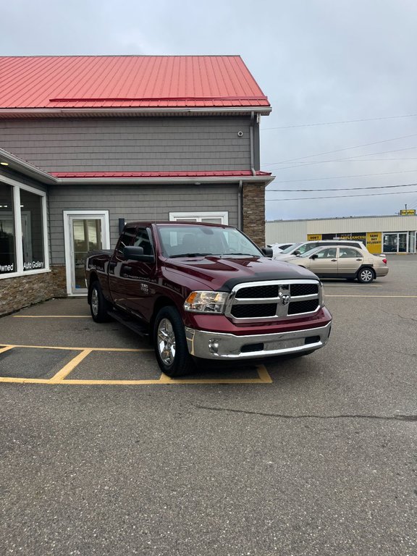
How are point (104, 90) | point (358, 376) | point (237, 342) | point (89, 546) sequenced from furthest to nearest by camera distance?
point (104, 90) > point (358, 376) > point (237, 342) > point (89, 546)

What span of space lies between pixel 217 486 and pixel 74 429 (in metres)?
1.42

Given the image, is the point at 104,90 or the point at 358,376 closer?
the point at 358,376

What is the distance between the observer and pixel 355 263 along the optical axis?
49.2ft

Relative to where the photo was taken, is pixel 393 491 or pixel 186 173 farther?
pixel 186 173

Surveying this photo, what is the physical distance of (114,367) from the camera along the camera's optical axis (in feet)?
16.0

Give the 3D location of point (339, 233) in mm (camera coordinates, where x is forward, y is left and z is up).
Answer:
(46406, -15992, 5419)

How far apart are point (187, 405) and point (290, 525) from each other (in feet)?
5.65

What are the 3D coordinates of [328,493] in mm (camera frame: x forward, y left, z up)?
(2438, -766, -1377)

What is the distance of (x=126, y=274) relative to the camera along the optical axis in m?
5.75

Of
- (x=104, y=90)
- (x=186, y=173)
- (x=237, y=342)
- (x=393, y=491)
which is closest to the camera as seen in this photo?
(x=393, y=491)

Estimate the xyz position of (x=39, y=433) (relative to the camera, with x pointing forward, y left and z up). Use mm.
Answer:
(3195, 1417, -1301)

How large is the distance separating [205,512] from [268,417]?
1.36m

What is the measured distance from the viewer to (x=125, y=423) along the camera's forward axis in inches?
133

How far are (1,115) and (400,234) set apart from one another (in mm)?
44080

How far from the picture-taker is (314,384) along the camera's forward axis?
426 centimetres

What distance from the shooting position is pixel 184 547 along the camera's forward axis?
200 centimetres

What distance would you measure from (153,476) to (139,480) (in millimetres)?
99

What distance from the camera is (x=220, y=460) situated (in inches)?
110

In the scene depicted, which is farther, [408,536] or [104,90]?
[104,90]

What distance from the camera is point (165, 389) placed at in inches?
163

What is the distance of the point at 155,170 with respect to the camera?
38.5 feet

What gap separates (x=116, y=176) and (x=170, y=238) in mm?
6122
